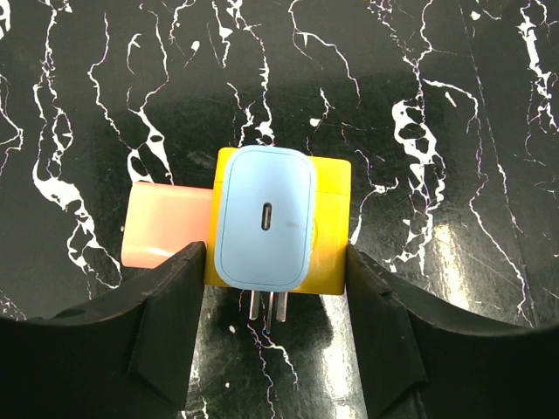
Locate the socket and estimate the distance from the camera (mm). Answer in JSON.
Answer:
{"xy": [332, 218], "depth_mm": 143}

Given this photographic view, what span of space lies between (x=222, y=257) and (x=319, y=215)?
45 mm

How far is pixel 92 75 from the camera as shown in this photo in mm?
209

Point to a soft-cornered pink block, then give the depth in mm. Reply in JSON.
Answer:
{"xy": [166, 224], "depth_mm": 159}

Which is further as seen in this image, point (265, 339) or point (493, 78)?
point (493, 78)

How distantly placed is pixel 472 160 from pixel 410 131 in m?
0.043

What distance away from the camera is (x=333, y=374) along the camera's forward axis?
0.191 m

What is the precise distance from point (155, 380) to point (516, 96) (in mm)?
260

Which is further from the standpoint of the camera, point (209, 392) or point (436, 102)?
point (436, 102)

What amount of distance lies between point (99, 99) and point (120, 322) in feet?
0.605

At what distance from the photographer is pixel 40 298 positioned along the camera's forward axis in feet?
0.617

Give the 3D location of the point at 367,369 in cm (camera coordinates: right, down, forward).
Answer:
(2.9, 5.3, 11.4)

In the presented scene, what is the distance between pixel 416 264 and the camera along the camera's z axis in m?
0.202

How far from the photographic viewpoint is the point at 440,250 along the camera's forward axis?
20.4 centimetres

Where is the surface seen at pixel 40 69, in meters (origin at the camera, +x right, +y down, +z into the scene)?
(-0.148, -0.088, 0.207)

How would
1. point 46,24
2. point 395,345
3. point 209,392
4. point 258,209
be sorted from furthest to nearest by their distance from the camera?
1. point 46,24
2. point 209,392
3. point 258,209
4. point 395,345

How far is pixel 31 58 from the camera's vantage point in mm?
208

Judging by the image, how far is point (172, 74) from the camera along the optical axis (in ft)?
0.693

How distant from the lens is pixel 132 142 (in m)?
0.204

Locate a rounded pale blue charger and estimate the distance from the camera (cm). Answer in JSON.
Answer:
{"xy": [265, 218], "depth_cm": 12.3}
